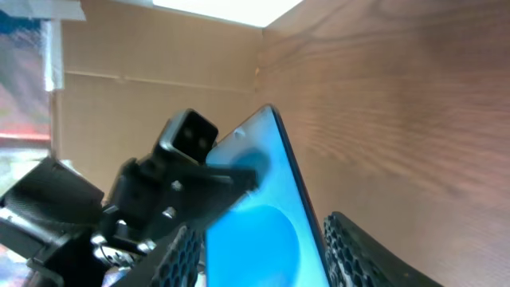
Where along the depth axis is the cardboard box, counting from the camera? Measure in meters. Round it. Roughly 0.75 metres
